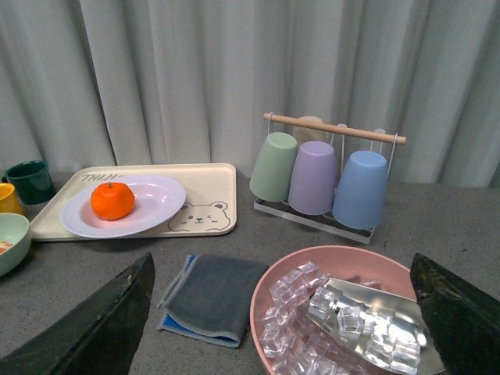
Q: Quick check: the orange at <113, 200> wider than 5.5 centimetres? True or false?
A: true
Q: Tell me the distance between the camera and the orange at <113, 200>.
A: 55.5 centimetres
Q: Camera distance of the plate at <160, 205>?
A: 62.6 centimetres
